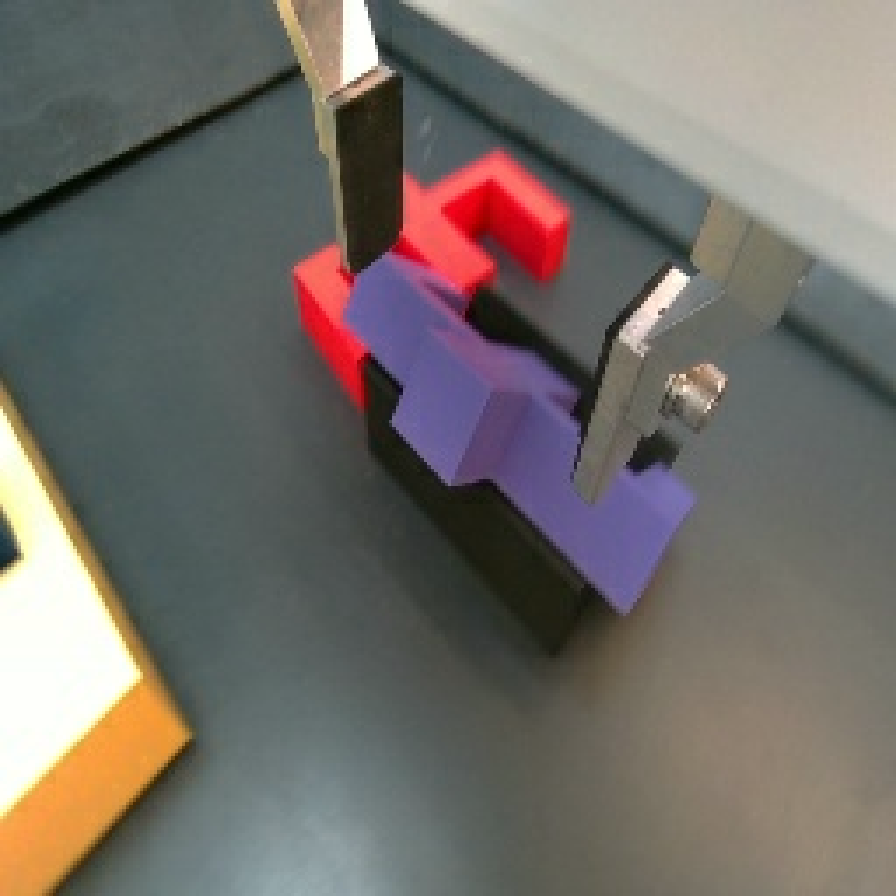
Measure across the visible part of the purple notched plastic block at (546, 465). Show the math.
Actual size ≈ 15.2 cm
Edges: (352, 308), (659, 557)
Size in pixels = √((659 − 352)² + (557 − 308)²) = 395 px
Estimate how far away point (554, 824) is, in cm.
20.8
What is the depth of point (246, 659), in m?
0.233
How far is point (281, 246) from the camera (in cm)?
36.1
